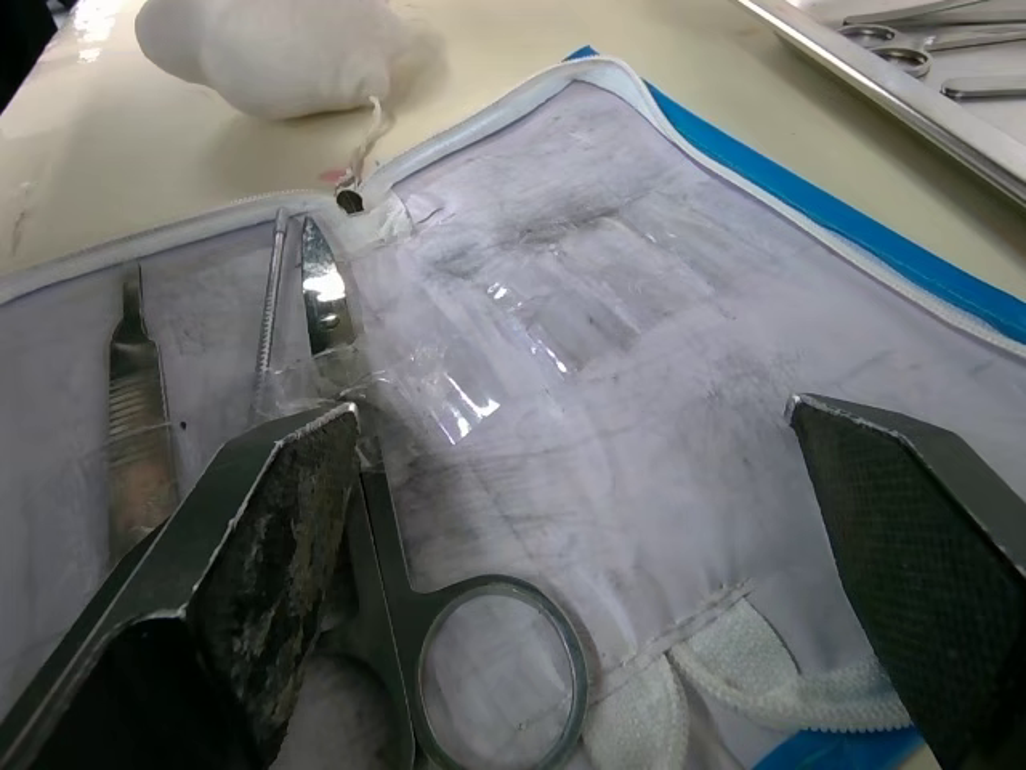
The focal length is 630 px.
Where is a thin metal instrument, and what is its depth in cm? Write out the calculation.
Position in the image: (140, 449)
Edge pixels: (109, 414), (165, 413)
Size in the image = sqrt((165 - 109)**2 + (414 - 413)**2) = 56 px
True size ~ 1.0 cm
Distance from the camera = focal length * true size / size in the image = 630 * 1.0 / 56 = 11.2 cm
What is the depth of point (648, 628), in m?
0.086
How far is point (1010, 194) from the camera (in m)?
0.122
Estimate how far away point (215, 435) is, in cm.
10.9
